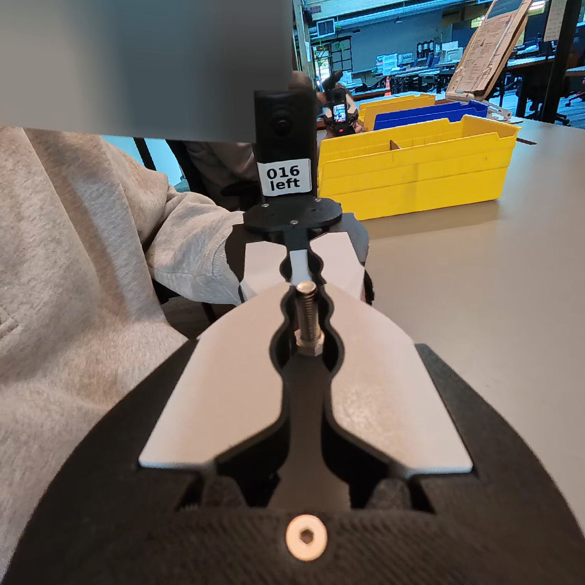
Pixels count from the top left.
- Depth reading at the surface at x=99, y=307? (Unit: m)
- 0.315m.
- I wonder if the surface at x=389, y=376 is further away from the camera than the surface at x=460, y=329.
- No.
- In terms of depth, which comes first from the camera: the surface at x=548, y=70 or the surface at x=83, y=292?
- The surface at x=83, y=292.
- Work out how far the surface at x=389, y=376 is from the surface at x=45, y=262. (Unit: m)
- 0.269m.
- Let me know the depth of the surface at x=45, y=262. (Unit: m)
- 0.254m.
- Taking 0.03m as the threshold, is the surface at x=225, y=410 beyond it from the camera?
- Yes.
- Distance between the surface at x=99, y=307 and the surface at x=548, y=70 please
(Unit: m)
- 4.669m.
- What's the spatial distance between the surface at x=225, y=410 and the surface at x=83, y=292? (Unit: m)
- 0.267m.
